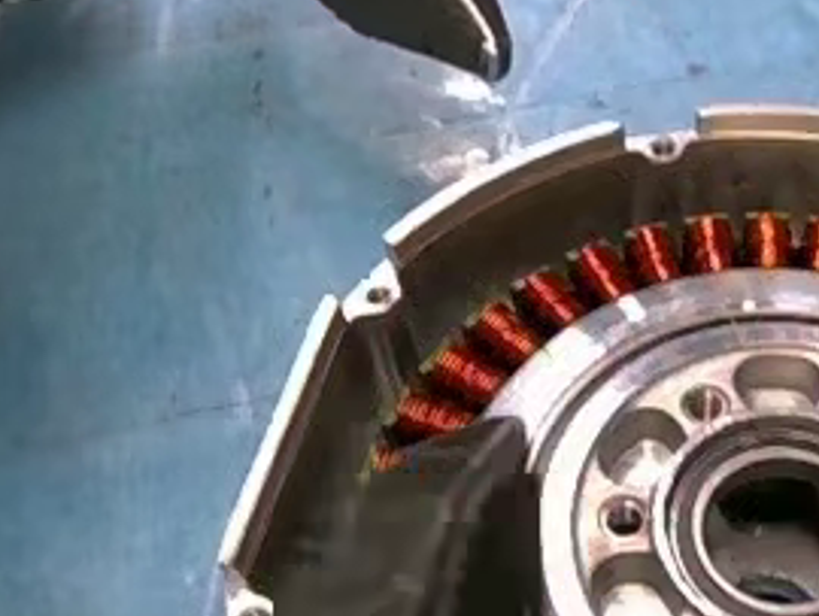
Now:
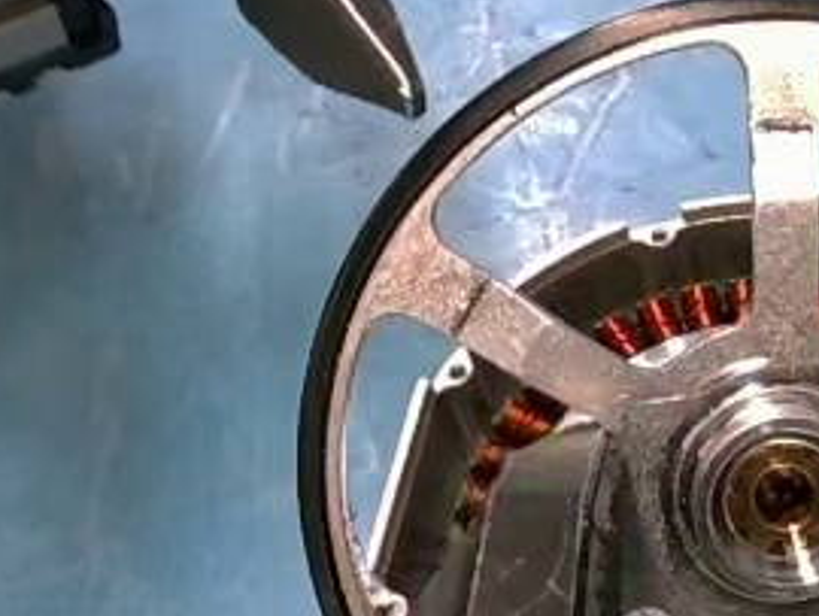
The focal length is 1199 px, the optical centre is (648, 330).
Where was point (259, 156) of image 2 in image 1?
[134, 16]
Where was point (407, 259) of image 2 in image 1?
moved
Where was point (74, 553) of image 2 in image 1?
out of view
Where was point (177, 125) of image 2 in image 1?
out of view
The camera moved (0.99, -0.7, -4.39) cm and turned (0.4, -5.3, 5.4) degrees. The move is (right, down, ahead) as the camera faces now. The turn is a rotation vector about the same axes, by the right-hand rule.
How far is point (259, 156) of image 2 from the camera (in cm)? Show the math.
Match in image 1: (134, 16)
Lens distortion: small
Without the rotation = (134, 16) rotated by (-0.4, 5.3, -5.4) degrees = (236, 79)
Shift in y = 79 − 156 = -77 px
Pixels from centre = 79 − 330 = -251 px
Depth = (focal length × move down − pixels from centre × move ahead) ÷ shift = (1199 × (-0.7) − (-251) × (-4.39)) ÷ (-77) = (-839.3 − 1101.89) ÷ (-77) = -1941.19 ÷ (-77) = 25.2 cm
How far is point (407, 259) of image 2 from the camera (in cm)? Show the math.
Match in image 1: it moved, so can't triangulate
Estimated depth ≈ 11.5 cm
